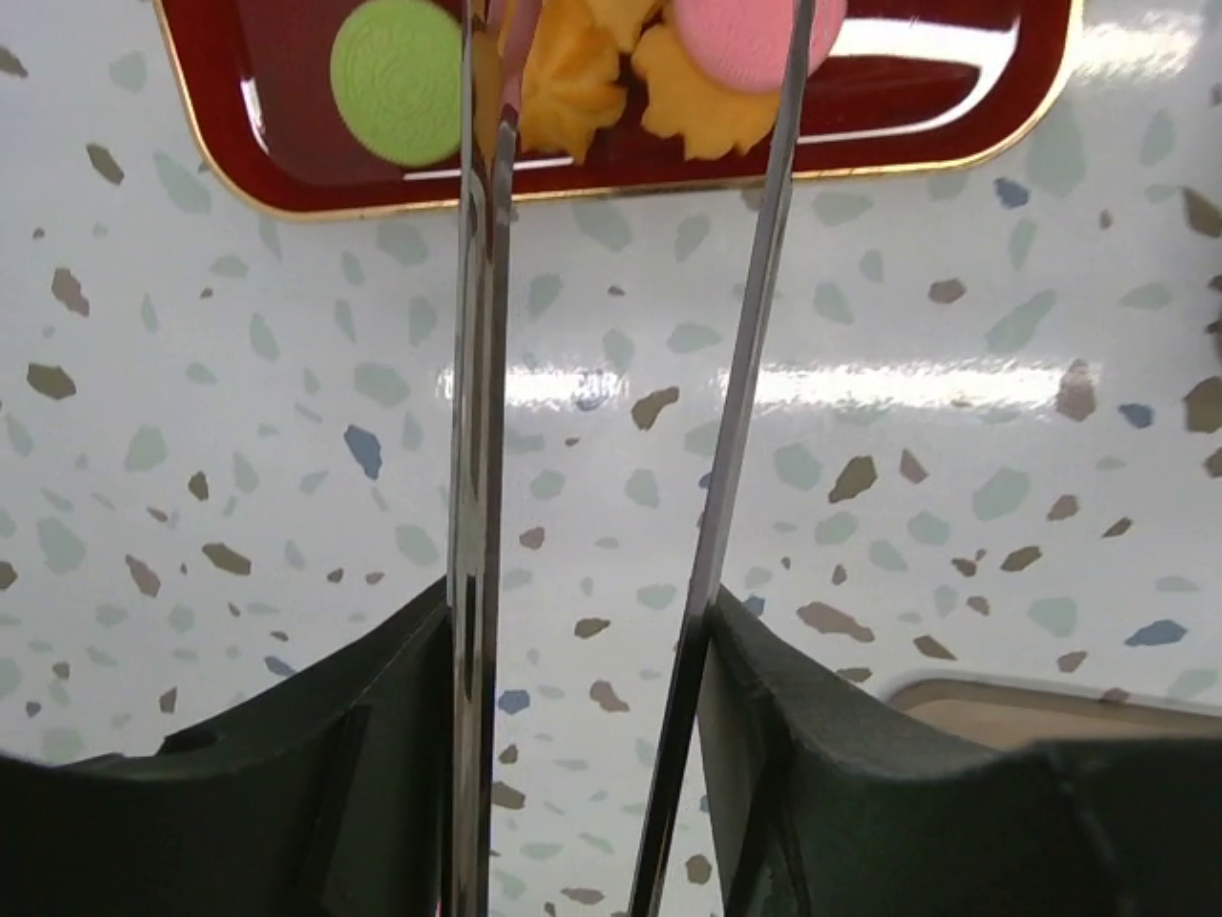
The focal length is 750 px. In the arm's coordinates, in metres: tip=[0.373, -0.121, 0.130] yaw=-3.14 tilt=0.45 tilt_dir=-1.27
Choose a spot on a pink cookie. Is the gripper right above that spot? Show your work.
Pink cookie: at (736, 39)
Going straight down, the gripper lands at: (643, 402)
Offset right in the picture ~ 0.024 m
Offset up in the picture ~ 0.106 m
Picture right, in the arm's axes = (cos(yaw), sin(yaw)) = (cos(-3.14), sin(-3.14)) = (-1.000, -0.002)
Picture up, in the arm's axes = (-sin(yaw), cos(yaw)) = (0.002, -1.000)
Move = offset right * picture right + offset up * picture up = 0.024 * (-1.000, -0.002) + 0.106 * (0.002, -1.000) = (-0.024, -0.106) m
Target = tip + move = (0.373, -0.121) + (-0.024, -0.106) = (0.349, -0.227) m
Length of the move = sqrt((-0.024)**2 + (-0.106)**2) = 0.109 m
Lined up (within 0.02 m)? 0.109 >= 0.02, so no
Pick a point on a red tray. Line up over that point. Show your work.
Red tray: at (930, 85)
Going straight down, the gripper lands at: (643, 402)
Offset right in the picture ~ 0.079 m
Offset up in the picture ~ 0.097 m
Picture right, in the arm's axes = (cos(yaw), sin(yaw)) = (cos(-3.14), sin(-3.14)) = (-1.000, -0.002)
Picture up, in the arm's axes = (-sin(yaw), cos(yaw)) = (0.002, -1.000)
Move = offset right * picture right + offset up * picture up = 0.079 * (-1.000, -0.002) + 0.097 * (0.002, -1.000) = (-0.079, -0.097) m
Target = tip + move = (0.373, -0.121) + (-0.079, -0.097) = (0.294, -0.218) m
Length of the move = sqrt((-0.079)**2 + (-0.097)**2) = 0.125 m
Lined up before moving (within 0.02 m)? 0.125 >= 0.02, so no
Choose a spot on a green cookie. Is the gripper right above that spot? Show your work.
Green cookie: at (396, 52)
Going straight down, the gripper lands at: (643, 402)
Offset right in the picture ~ -0.070 m
Offset up in the picture ~ 0.104 m
Picture right, in the arm's axes = (cos(yaw), sin(yaw)) = (cos(-3.14), sin(-3.14)) = (-1.000, -0.002)
Picture up, in the arm's axes = (-sin(yaw), cos(yaw)) = (0.002, -1.000)
Move = offset right * picture right + offset up * picture up = -0.070 * (-1.000, -0.002) + 0.104 * (0.002, -1.000) = (0.070, -0.104) m
Target = tip + move = (0.373, -0.121) + (0.070, -0.104) = (0.443, -0.225) m
Length of the move = sqrt(0.070**2 + (-0.104)**2) = 0.125 m
Lined up (within 0.02 m)? 0.125 >= 0.02, so no
